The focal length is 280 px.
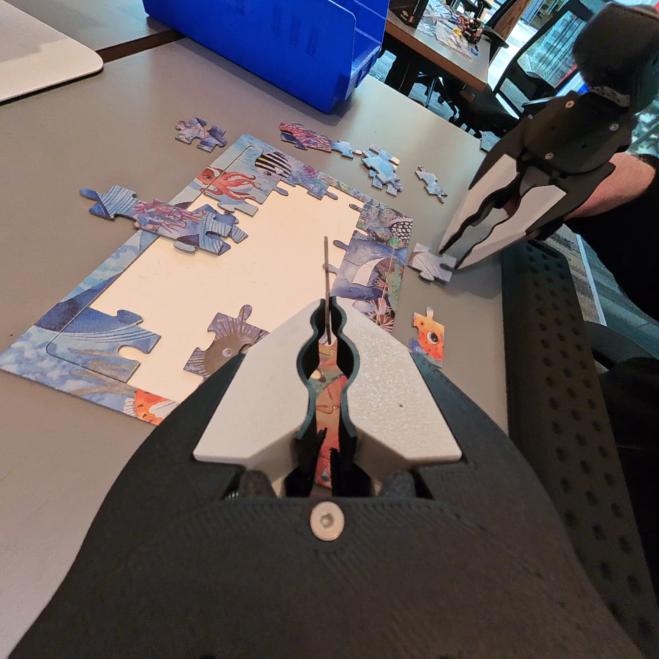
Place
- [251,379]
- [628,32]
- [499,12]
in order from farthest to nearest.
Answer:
[499,12]
[628,32]
[251,379]

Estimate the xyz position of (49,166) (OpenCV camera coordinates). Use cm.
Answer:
(-21.5, -12.5, 21.2)

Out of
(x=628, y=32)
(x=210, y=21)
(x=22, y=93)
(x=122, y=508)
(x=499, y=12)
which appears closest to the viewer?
(x=122, y=508)

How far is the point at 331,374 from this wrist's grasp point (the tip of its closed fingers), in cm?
7.3

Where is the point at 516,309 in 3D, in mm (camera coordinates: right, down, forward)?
(202, -21, 299)

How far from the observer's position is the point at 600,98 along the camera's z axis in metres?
0.223

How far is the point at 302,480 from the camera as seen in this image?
0.166m

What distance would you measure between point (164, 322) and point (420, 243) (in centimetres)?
27.2

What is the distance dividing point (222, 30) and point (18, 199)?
13.27 inches

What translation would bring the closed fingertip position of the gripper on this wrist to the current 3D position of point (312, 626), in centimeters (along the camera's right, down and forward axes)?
(-0.3, 5.7, -11.3)

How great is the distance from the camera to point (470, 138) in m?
0.529

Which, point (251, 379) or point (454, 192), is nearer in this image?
point (251, 379)

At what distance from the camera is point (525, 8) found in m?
2.529

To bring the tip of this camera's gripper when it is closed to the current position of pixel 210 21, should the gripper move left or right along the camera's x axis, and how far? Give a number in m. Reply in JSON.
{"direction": "left", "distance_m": 0.148}

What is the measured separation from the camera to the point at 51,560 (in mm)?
121

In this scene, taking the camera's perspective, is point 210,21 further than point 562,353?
Yes

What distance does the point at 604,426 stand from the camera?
0.244m

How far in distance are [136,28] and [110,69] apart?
0.113 m

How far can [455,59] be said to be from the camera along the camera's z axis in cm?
120.7

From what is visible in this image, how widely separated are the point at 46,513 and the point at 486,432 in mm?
188

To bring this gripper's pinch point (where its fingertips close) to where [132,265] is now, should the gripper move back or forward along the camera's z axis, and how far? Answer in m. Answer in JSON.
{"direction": "forward", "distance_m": 0.045}

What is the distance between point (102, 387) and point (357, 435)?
0.161 m

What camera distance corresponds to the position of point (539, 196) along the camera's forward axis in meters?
0.248

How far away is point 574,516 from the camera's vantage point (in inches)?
7.57

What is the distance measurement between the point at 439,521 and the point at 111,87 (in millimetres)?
428

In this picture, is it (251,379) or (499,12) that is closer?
(251,379)

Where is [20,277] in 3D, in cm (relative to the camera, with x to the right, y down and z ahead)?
(-19.0, -3.2, 17.0)
